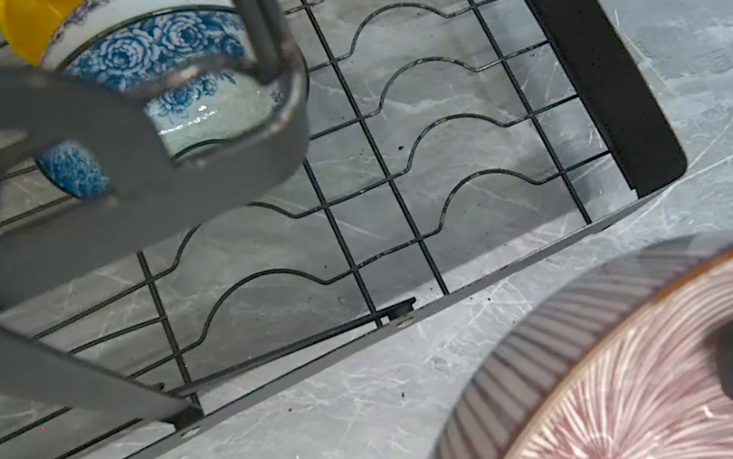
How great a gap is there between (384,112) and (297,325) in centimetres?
12.4

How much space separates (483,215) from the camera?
343 mm

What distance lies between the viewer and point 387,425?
31.3 centimetres

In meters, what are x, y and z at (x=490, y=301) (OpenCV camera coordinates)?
(0.069, 0.036, 0.332)

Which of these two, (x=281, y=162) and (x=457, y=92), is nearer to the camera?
(x=281, y=162)

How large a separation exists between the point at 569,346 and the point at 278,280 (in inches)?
10.30

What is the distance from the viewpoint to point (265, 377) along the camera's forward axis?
1.030 feet

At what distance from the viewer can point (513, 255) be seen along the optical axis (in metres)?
0.339

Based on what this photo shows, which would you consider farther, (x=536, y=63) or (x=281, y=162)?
(x=536, y=63)

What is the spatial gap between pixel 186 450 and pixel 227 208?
0.813 ft

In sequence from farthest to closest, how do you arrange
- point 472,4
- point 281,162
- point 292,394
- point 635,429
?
point 472,4 > point 292,394 > point 635,429 > point 281,162

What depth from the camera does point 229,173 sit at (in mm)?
83

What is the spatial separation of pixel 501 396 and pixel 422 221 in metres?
0.263

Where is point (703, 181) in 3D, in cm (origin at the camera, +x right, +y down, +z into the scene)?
(21.1, -2.8, 36.1)

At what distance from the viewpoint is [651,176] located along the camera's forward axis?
308 millimetres

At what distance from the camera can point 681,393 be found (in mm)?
125

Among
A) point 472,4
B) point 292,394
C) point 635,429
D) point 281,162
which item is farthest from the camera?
point 472,4

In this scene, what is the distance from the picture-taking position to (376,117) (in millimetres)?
353

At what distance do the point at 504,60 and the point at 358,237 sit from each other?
0.128 metres

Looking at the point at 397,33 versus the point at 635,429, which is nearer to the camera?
the point at 635,429

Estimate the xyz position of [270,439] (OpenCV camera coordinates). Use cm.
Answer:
(-4.6, 9.6, 30.7)

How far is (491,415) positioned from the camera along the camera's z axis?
3.03 inches

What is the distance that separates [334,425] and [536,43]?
246mm
